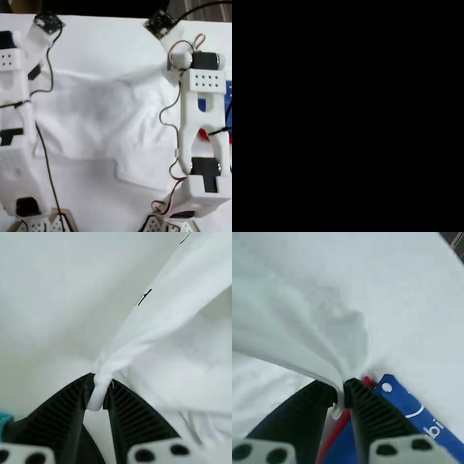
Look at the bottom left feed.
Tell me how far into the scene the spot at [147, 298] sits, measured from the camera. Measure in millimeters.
141 millimeters
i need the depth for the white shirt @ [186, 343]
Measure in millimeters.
219 millimeters
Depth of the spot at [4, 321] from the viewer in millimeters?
252 millimeters
